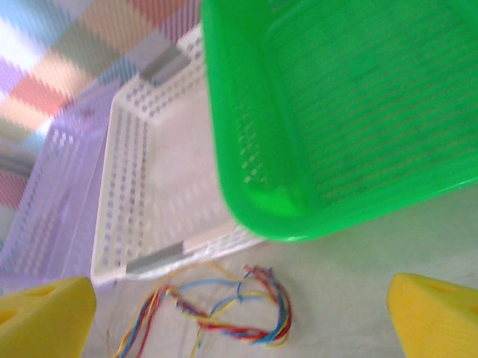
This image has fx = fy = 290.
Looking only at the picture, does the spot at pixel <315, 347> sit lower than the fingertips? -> yes
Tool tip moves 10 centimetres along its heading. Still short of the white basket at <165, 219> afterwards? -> yes
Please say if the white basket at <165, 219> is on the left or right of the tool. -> left
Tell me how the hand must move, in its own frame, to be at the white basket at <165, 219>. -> left 10.0 centimetres, down 15.6 centimetres, forward 27.2 centimetres
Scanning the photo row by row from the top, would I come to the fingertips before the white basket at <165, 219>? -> no
